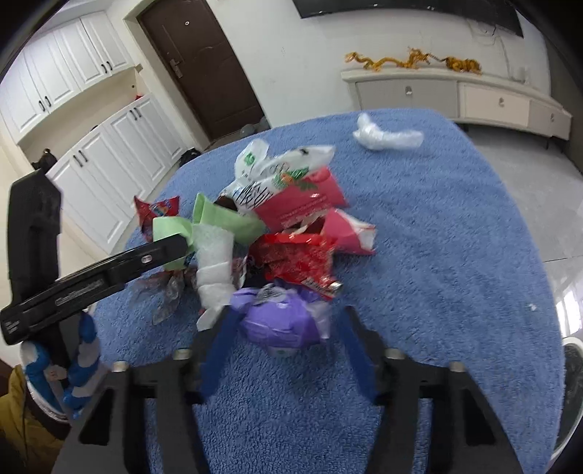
[request] How much distance separates the camera from the rug at x=437, y=237? I need it in centimeters. Just the number.
[reply] 14
[request] Is the purple bag at x=281, y=321 more distant from the camera than 6 centimeters? Reply YES or NO.
[reply] YES
[request] Is the point at x=203, y=271 farther from the camera than the point at x=416, y=344, or is it the other way around?
[reply] point at x=203, y=271
[request] Work out how far the point at x=208, y=276 is from the camera's viewpoint. I need it in centimeters. Just the number.
[reply] 15
[request] Determine whether the point at x=216, y=192 or the point at x=182, y=121 is closer to the camera.
[reply] point at x=216, y=192
[request] Q: distance between the purple bag at x=281, y=321 and the rug at x=437, y=237? I need it in centimeters. Just the number.
[reply] 13
[request] Estimate depth: the point at x=147, y=195. I need it in centimeters. Just the number.
[reply] 169
[request] Checking: how far is the point at x=209, y=405 from my camera right now? I need it in centimeters. Just the number.
[reply] 13
